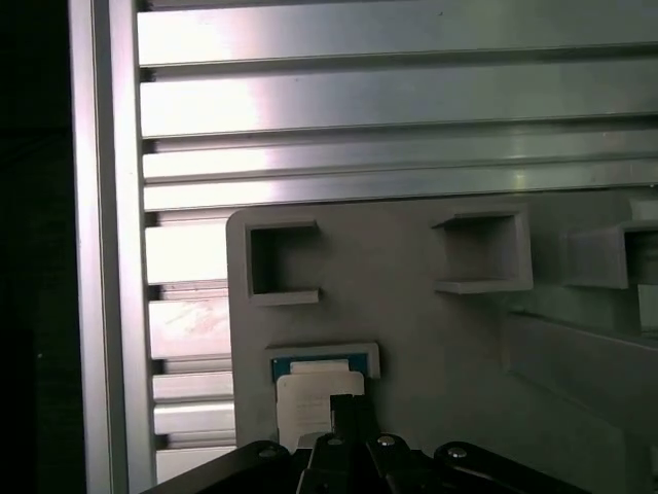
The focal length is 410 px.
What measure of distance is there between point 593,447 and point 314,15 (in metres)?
0.278

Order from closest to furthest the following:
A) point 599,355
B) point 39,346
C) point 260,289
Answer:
1. point 599,355
2. point 260,289
3. point 39,346

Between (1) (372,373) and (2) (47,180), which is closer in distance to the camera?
(1) (372,373)

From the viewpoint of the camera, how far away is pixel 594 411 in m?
0.146

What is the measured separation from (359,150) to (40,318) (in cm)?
112.4

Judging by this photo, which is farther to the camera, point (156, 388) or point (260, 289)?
point (156, 388)

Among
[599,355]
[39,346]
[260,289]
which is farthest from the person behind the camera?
[39,346]

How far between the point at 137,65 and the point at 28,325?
1080 mm

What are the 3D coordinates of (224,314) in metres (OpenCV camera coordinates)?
(-0.055, 0.034, 0.220)

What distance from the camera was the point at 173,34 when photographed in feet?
0.736

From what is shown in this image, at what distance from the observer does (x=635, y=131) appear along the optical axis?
8.90 inches

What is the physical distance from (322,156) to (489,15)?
0.124 metres

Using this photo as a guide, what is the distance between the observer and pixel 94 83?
222 millimetres

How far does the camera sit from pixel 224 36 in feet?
0.737

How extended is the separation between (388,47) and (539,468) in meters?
0.241

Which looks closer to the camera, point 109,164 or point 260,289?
point 260,289

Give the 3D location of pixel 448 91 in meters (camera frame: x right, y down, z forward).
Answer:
(0.068, -0.089, 0.225)

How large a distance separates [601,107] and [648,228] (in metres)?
0.084

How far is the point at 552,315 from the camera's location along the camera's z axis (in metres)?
0.216

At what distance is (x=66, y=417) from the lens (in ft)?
3.349

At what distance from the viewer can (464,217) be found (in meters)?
0.182

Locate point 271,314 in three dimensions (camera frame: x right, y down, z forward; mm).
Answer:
(-29, 33, 214)

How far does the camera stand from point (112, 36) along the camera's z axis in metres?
0.224
